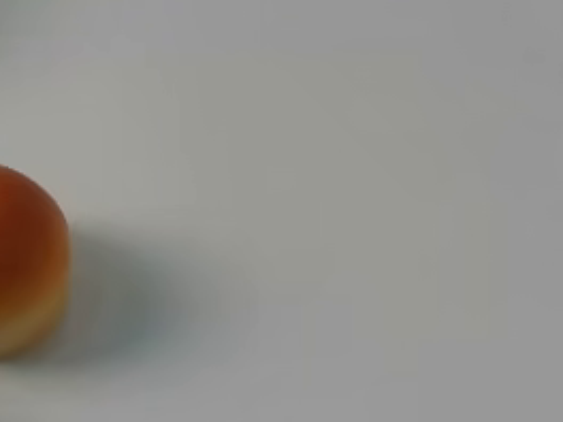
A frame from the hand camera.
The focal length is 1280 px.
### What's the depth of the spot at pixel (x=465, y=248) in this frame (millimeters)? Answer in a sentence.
Looking through the camera, the spot at pixel (x=465, y=248) is about 475 mm away.

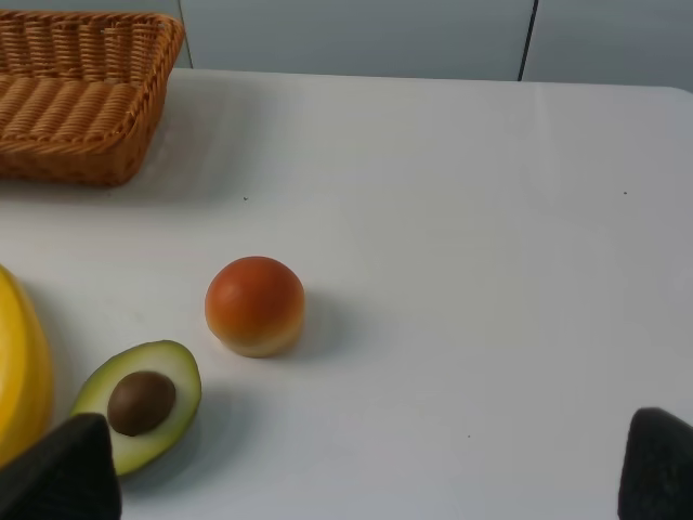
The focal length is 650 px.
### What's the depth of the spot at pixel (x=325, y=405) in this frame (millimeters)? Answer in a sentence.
Looking through the camera, the spot at pixel (x=325, y=405) is about 410 mm away.

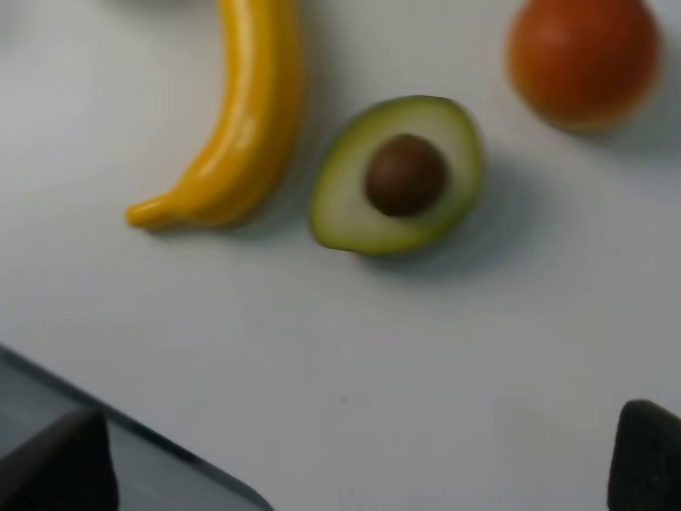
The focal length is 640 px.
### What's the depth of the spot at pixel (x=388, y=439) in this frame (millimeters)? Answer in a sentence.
Looking through the camera, the spot at pixel (x=388, y=439) is about 315 mm away.

